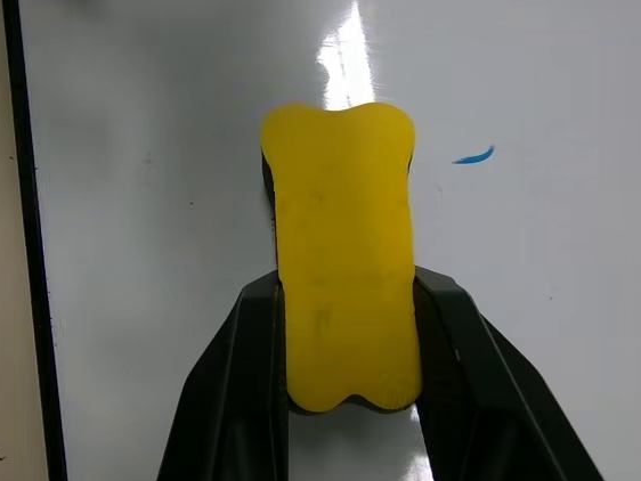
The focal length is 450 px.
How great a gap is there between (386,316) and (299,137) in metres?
0.04

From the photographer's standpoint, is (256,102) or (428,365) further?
(256,102)

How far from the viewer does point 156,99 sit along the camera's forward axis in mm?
121

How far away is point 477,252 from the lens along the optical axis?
0.392 feet

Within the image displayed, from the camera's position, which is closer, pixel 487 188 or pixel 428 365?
pixel 428 365

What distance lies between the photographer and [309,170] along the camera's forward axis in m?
0.10

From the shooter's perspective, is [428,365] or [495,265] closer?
[428,365]

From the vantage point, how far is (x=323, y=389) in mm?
82

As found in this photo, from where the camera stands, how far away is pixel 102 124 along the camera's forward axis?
0.389 feet

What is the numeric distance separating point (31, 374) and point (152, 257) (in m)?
0.04

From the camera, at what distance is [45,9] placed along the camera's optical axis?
123 millimetres

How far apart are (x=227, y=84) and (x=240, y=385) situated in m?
0.09

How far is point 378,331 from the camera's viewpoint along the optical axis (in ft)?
0.28

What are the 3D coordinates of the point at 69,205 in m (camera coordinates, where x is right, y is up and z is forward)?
(-0.066, 0.009, 0.115)

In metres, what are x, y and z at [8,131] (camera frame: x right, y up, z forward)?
(-0.084, 0.029, 0.117)

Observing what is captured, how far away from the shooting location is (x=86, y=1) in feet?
0.41

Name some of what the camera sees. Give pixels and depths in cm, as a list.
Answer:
- yellow eraser (340, 236): 9.1 cm
